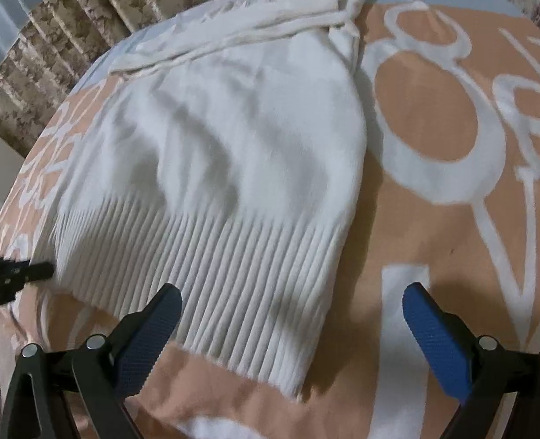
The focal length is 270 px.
For the log: distance between point x=204, y=280 and point x=312, y=303?
1) 6.4 centimeters
2) 31.0 centimeters
3) 14.1 centimeters
1
For the log: distance between point x=326, y=15 and point x=303, y=351?
1) 33.8 centimeters
2) 70.0 centimeters
1
For the log: distance between point x=498, y=102 and point x=362, y=352?
1) 14.6 centimeters
2) 20.5 centimeters
2
How much further from the lens than point x=204, y=280 is point x=326, y=15?
1) 4.1 centimeters
2) 10.0 centimeters
3) 6.4 centimeters
4) 15.8 centimeters
2
Please tell me the depth of point x=399, y=318 as seen from the camera.
1) 1.5 centimeters
2) 11.1 centimeters
3) 5.7 centimeters
4) 3.0 centimeters
2
